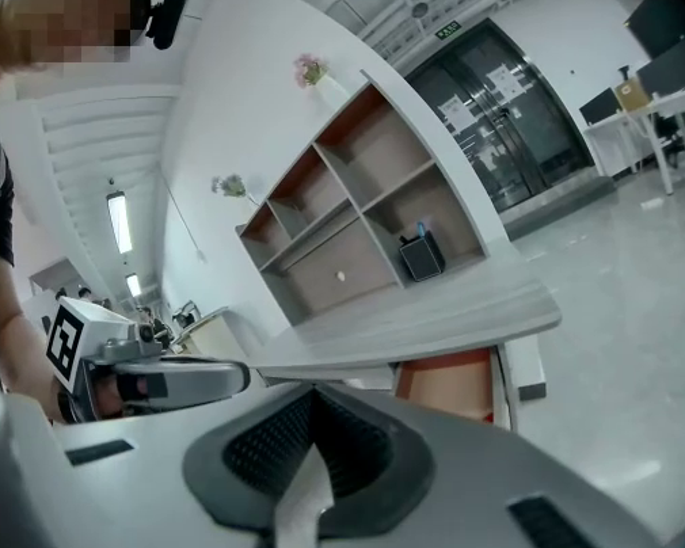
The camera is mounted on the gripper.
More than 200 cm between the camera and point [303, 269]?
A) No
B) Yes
A) No
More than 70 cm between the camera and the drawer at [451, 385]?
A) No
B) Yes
A) No
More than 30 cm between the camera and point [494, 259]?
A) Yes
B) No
A) Yes
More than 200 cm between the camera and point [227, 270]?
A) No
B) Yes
A) No
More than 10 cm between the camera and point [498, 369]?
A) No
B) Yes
B) Yes
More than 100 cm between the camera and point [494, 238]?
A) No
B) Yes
A) No
